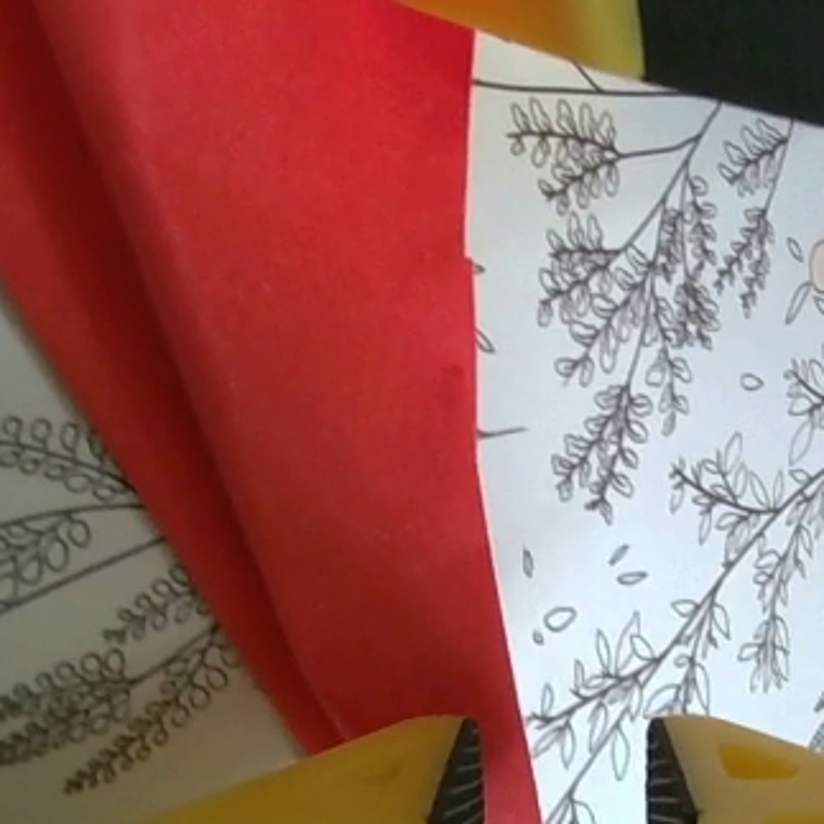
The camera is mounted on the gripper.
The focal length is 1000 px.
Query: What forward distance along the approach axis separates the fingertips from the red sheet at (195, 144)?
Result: 17 millimetres
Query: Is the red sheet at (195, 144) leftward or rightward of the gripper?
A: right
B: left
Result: B: left
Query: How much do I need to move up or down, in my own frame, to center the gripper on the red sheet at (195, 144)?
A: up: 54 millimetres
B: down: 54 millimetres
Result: A: up: 54 millimetres
